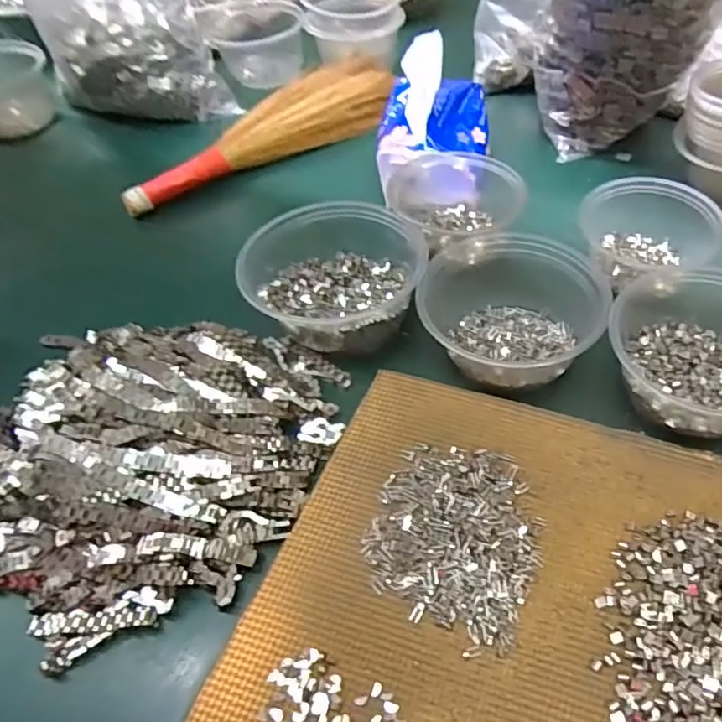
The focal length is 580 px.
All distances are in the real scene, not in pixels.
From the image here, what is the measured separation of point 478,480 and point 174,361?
0.696ft

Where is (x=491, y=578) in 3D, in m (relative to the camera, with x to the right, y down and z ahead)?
(0.076, 0.126, 0.317)

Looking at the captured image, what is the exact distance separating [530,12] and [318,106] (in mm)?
284

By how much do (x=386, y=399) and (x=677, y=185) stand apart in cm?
28.6

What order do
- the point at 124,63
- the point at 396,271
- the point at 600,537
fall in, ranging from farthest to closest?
the point at 124,63
the point at 396,271
the point at 600,537

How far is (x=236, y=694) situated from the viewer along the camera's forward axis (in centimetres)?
30.7

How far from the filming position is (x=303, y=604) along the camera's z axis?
33.5 cm

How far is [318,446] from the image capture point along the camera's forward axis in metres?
0.41

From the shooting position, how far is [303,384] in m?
0.44

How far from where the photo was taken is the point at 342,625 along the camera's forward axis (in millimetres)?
322

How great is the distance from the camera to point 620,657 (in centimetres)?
27.5

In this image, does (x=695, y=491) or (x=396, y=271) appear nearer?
(x=695, y=491)

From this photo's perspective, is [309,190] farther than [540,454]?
Yes

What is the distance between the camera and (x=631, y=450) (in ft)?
1.18

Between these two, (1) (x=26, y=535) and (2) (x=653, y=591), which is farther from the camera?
(1) (x=26, y=535)

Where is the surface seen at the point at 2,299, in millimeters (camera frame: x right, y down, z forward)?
(-311, -50, 619)

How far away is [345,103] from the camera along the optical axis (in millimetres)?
660

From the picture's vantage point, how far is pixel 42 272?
0.65m

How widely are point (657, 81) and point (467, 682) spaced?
22.09 inches

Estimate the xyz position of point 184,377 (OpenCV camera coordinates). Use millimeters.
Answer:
(-106, 14, 405)

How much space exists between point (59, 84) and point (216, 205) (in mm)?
240

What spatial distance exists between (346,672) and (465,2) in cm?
83.6

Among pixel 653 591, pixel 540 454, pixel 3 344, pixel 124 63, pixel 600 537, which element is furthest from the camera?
pixel 124 63
